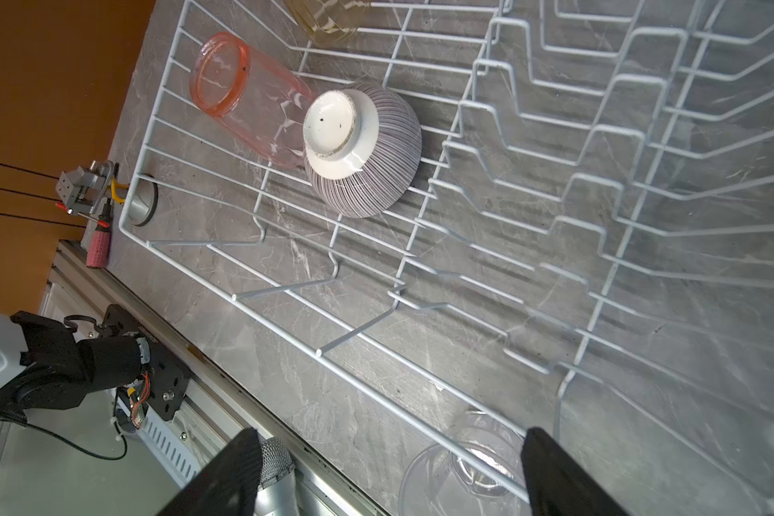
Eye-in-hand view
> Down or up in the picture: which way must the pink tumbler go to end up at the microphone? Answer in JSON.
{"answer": "down"}
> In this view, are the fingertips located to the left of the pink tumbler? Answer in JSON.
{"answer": false}
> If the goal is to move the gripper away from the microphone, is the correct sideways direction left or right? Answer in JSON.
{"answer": "right"}
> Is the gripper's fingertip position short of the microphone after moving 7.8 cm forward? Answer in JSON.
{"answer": true}
